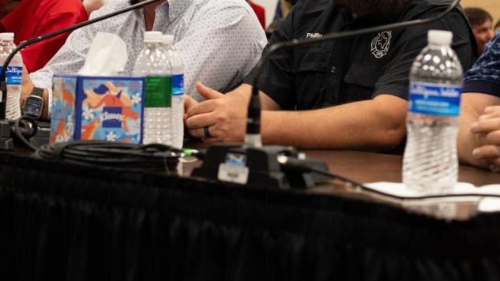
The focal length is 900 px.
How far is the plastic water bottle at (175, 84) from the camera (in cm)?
184.7
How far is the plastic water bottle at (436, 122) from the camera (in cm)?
133.8
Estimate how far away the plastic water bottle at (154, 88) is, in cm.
175.4
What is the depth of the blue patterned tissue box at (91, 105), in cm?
163.9
